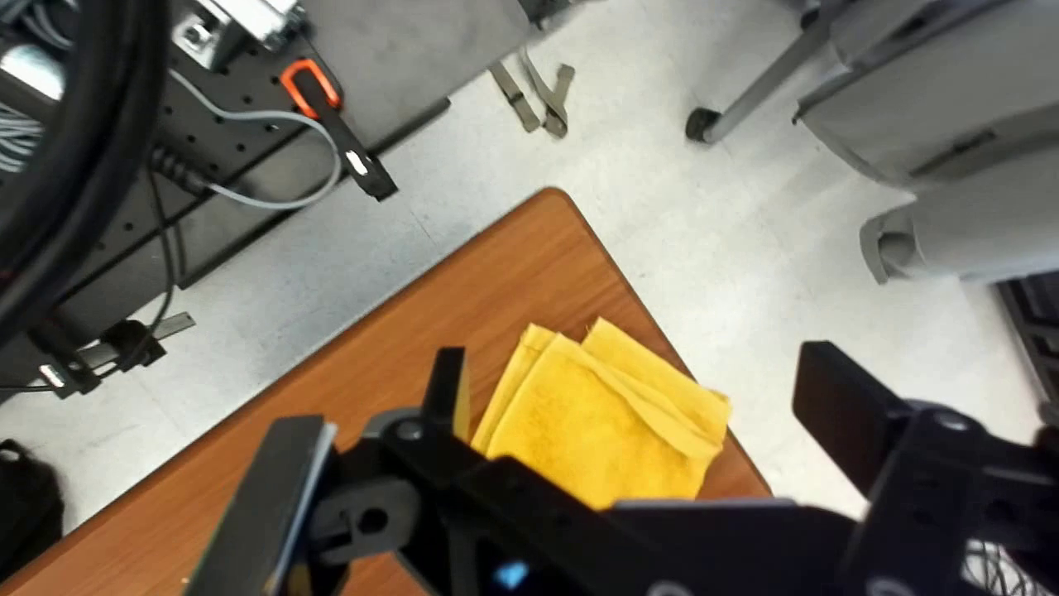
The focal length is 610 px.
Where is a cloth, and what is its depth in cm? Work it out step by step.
Position in the image: (601, 416)
Endpoints: (506, 369), (707, 465)
Apparent size = sqrt((707 - 506)^2 + (465 - 369)^2) = 223 px
Real size: about 17.5 cm
Distance = focal length * real size / apparent size = 610 * 17.5 / 223 = 47.9 cm
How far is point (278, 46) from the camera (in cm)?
46.9
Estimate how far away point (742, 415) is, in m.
1.29
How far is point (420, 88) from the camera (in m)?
0.50
